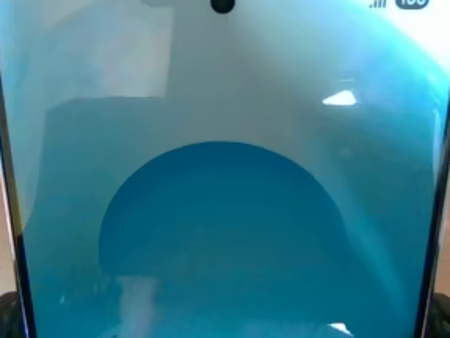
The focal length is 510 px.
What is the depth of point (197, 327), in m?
0.09
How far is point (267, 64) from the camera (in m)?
0.07
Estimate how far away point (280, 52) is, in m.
0.07
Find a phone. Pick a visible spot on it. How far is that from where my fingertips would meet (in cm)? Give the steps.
Where the fingertips would meet: at (212, 326), depth: about 9.5 cm
Phone: at (225, 91), depth: about 7.4 cm
Ahead = object depth - fingertip depth = 7.4 - 9.5 = -2.1 cm
Right of the fingertips: about 0.2 cm
Down from the fingertips: about -4.2 cm
Distance = sqrt(ahead^2 + right^2 + down^2) = sqrt((-2.1)^2 + 0.2^2 + (-4.2)^2) = 4.7 cm
